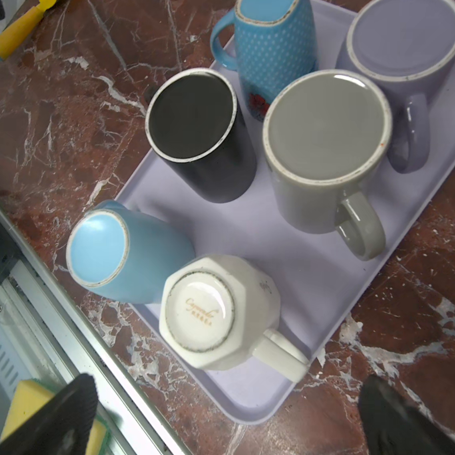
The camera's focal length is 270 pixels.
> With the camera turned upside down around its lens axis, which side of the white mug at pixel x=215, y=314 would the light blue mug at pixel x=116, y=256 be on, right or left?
right
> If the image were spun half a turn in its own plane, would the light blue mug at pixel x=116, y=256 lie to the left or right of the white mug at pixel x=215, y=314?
right
